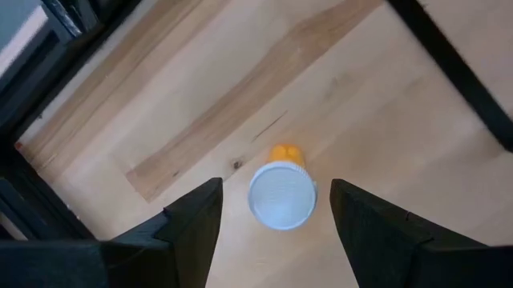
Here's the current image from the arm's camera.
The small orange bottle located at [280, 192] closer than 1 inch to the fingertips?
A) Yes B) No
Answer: A
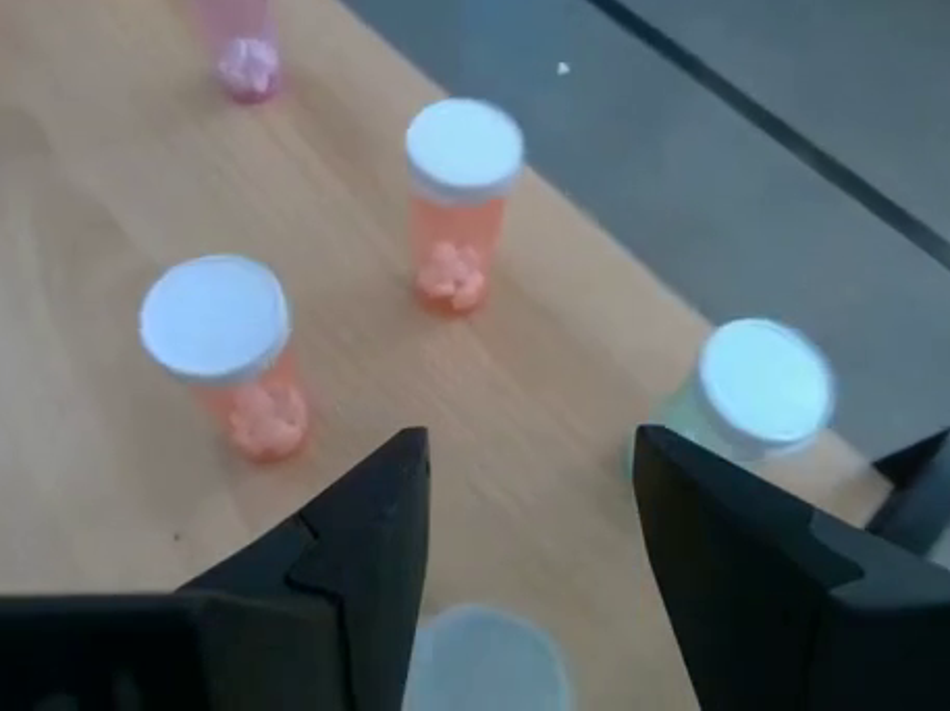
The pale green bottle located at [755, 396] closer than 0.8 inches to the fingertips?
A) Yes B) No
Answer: B
